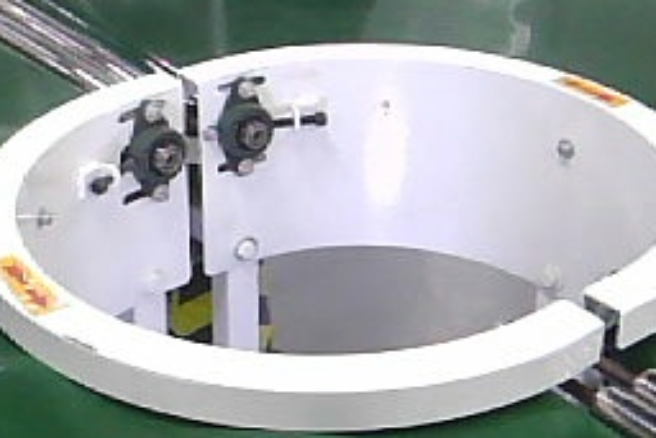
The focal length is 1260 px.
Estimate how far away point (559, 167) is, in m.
1.26
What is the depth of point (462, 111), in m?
1.32
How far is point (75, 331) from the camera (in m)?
0.87
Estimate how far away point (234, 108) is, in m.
1.30
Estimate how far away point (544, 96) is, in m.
1.26
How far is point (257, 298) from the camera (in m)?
1.41
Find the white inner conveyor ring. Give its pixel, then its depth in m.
(306, 236), 1.405 m
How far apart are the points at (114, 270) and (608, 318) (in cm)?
54.8
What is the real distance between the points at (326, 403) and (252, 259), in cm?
59.0
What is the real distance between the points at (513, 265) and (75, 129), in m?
0.50
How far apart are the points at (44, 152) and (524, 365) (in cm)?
49.9
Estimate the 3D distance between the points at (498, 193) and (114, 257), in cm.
40.7
